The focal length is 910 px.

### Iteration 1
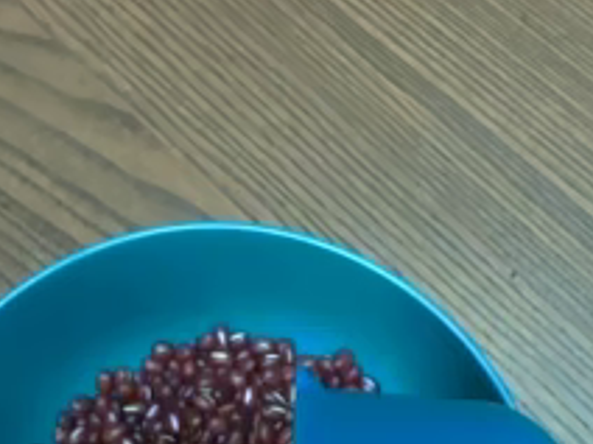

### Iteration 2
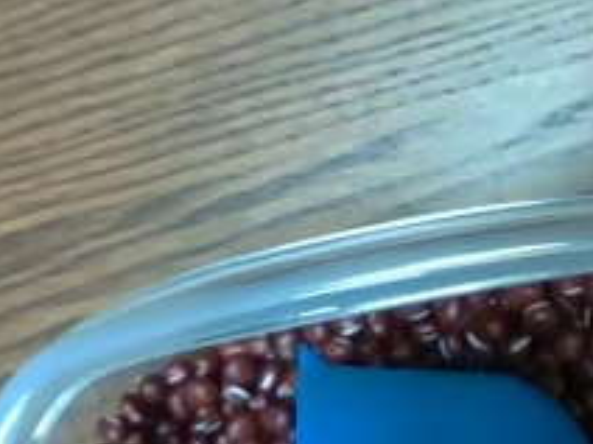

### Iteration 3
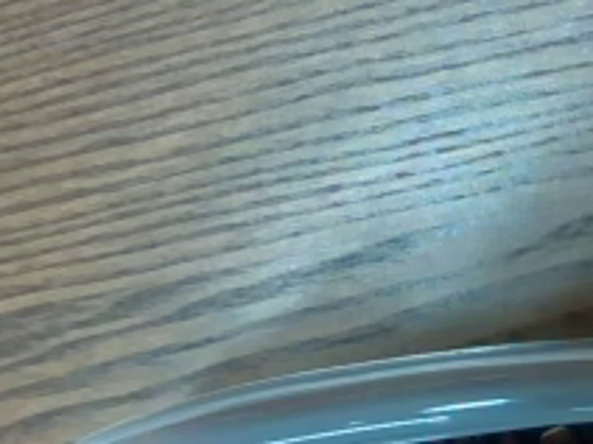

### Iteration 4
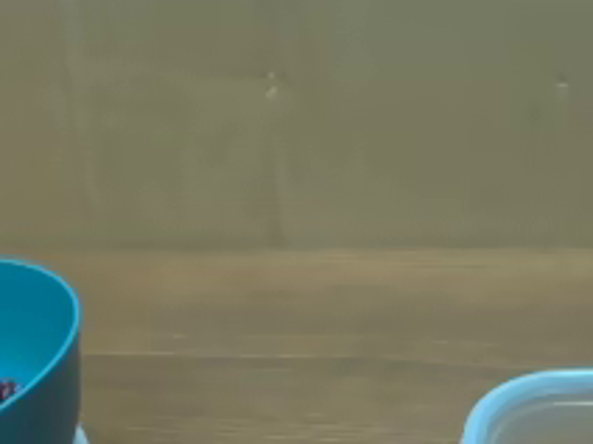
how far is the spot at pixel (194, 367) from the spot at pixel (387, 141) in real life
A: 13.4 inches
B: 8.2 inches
B
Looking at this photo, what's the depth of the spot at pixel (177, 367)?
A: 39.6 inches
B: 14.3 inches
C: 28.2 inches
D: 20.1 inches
D
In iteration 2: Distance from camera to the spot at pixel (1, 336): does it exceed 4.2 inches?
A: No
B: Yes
B
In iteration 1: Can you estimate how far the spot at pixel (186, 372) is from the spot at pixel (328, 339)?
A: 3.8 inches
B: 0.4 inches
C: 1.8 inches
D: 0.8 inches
C
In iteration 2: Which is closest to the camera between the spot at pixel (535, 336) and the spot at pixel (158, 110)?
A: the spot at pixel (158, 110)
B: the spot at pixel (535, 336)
B
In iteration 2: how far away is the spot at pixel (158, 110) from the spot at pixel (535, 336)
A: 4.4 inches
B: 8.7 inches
A
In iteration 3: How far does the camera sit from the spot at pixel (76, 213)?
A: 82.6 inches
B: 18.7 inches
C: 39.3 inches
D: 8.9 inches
D
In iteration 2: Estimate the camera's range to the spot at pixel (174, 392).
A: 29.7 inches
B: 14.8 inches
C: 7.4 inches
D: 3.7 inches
C
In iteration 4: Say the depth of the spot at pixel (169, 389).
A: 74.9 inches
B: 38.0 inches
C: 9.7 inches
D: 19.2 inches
D
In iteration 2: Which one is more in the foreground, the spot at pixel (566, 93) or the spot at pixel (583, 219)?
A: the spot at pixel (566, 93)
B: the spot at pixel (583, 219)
B
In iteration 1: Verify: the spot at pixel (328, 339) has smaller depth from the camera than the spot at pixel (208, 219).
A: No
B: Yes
B
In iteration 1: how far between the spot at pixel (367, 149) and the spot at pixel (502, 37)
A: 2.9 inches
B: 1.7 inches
A
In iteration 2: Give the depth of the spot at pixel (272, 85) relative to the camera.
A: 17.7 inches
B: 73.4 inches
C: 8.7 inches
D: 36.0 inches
C
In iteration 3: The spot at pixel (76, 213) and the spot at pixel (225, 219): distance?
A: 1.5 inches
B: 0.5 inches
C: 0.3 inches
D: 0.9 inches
A
